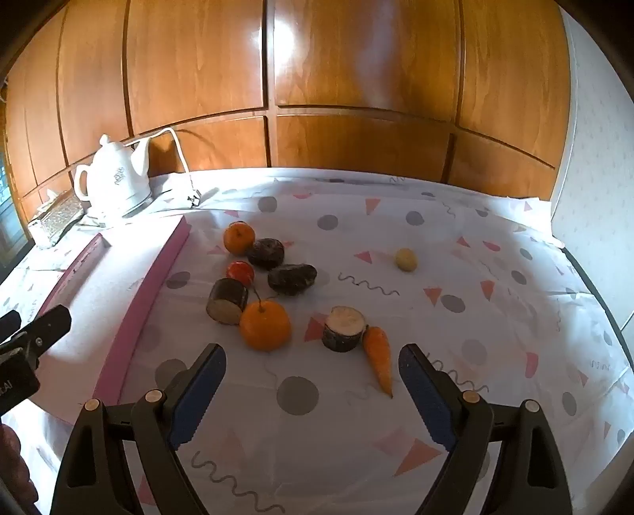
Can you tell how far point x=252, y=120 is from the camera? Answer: Looks like 42.5 cm.
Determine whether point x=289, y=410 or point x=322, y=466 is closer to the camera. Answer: Point x=322, y=466.
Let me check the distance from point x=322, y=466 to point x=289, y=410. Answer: Close to 4.8 cm.
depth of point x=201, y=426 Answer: Estimated at 13.7 cm.
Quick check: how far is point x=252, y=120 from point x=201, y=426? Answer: I get 52.2 cm.
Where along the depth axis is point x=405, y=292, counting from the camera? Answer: 25.1 cm.
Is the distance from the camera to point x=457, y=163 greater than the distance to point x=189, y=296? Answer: Yes.
